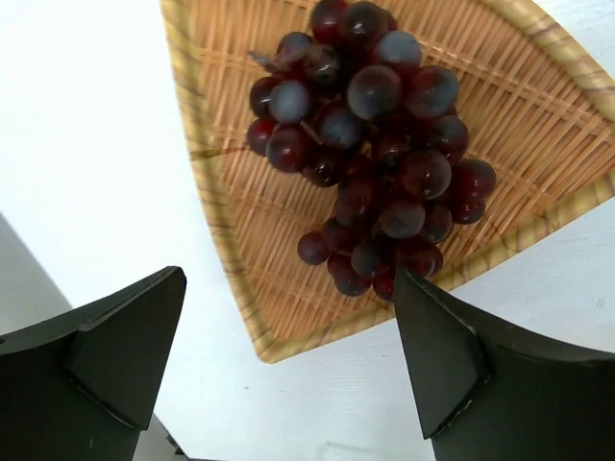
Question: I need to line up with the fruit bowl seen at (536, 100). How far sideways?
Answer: 11.1 cm right

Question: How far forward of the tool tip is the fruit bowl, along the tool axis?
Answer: 7.2 cm

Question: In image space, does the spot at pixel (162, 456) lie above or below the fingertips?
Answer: below

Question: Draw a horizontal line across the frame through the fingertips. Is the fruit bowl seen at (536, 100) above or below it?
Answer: above

